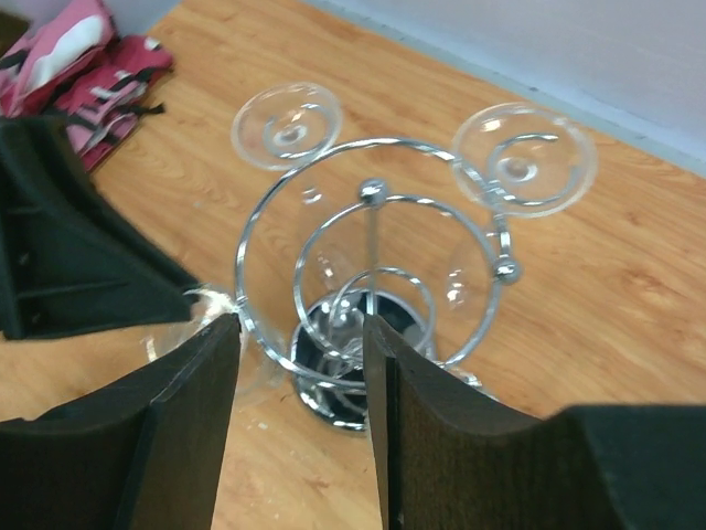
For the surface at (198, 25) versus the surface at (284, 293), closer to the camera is the surface at (284, 293).
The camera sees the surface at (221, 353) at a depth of 12 centimeters.
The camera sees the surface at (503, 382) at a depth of 46 centimeters.
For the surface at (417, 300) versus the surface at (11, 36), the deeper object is the surface at (417, 300).
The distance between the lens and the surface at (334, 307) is 48 centimeters.
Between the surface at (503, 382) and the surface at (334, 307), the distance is 18 centimeters.
